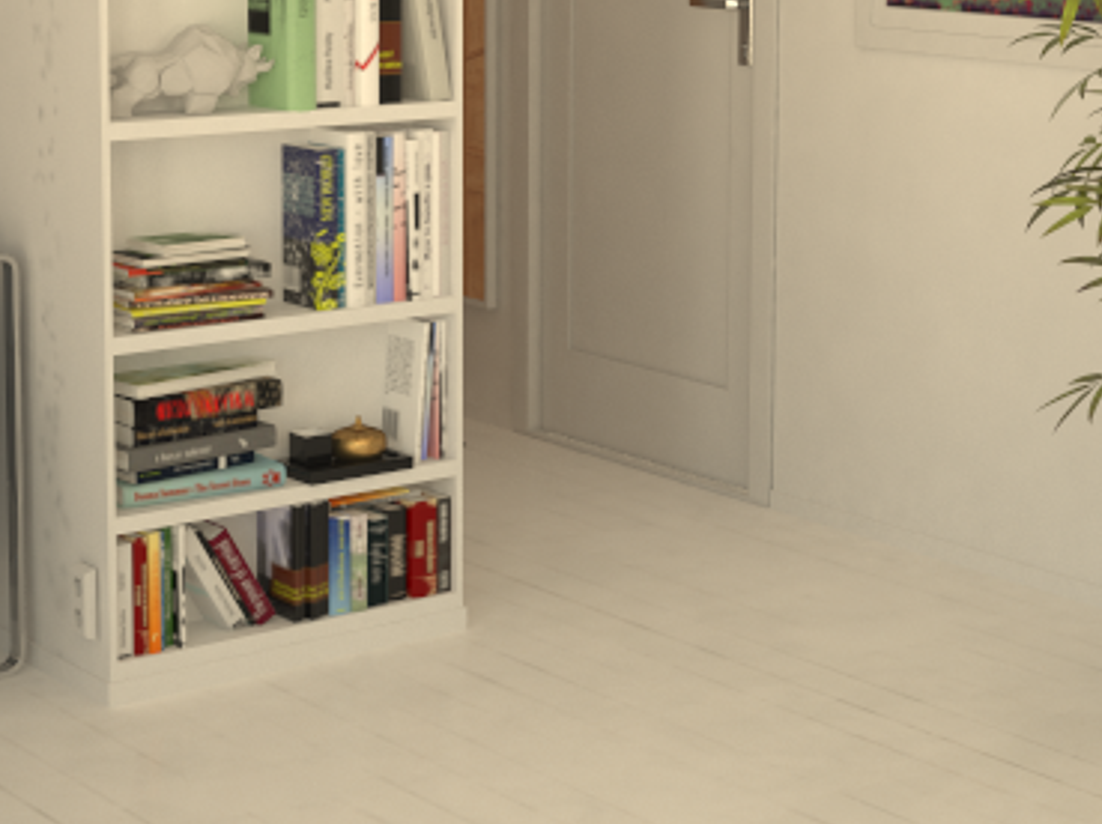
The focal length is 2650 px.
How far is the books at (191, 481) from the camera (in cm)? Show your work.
Edges: (116, 497), (285, 466)
Actual span ~ 30.0 cm
Span in pixels = sqrt((285 - 116)**2 + (497 - 466)**2) = 172 px
Distance from the camera = focal length * actual span / span in pixels = 2650 * 30.0 / 172 = 462.2 cm
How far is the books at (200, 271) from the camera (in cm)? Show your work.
Edges: (113, 270), (269, 267)
Actual span ~ 26.9 cm
Span in pixels = sqrt((269 - 113)**2 + (270 - 267)**2) = 156 px
Distance from the camera = focal length * actual span / span in pixels = 2650 * 26.9 / 156 = 457.0 cm
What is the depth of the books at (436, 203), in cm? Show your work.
Edges: (432, 130), (441, 296)
Actual span ~ 30.6 cm
Span in pixels = sqrt((441 - 432)**2 + (296 - 130)**2) = 166 px
Distance from the camera = focal length * actual span / span in pixels = 2650 * 30.6 / 166 = 488.5 cm
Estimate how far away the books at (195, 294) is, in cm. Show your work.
Edges: (121, 294), (268, 291)
Actual span ~ 25.2 cm
Span in pixels = sqrt((268 - 121)**2 + (294 - 291)**2) = 147 px
Distance from the camera = focal length * actual span / span in pixels = 2650 * 25.2 / 147 = 454.3 cm
